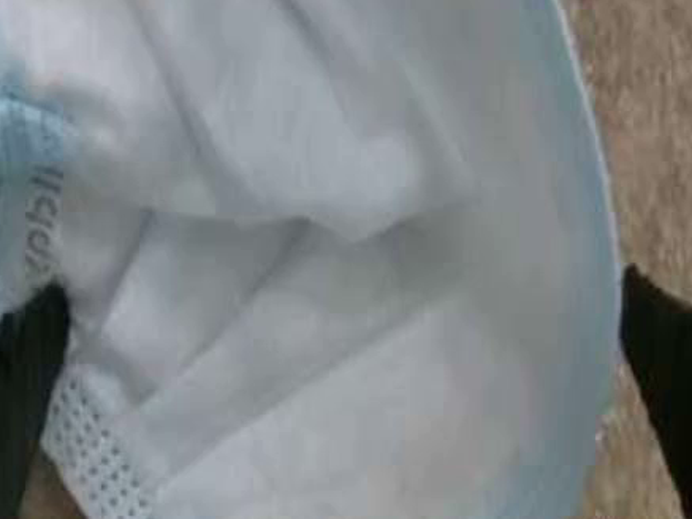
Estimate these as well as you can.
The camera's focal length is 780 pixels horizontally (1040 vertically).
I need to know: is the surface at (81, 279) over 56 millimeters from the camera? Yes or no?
Yes
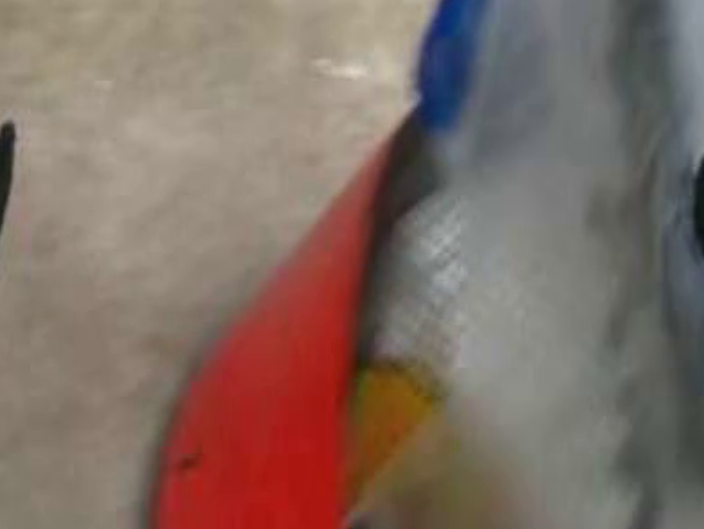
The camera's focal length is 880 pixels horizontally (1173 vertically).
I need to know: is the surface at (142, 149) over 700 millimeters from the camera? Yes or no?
No
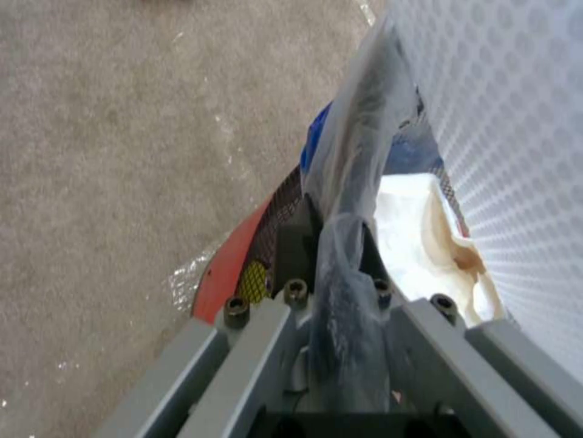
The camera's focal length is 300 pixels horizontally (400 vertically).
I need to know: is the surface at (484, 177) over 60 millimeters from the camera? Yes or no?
Yes
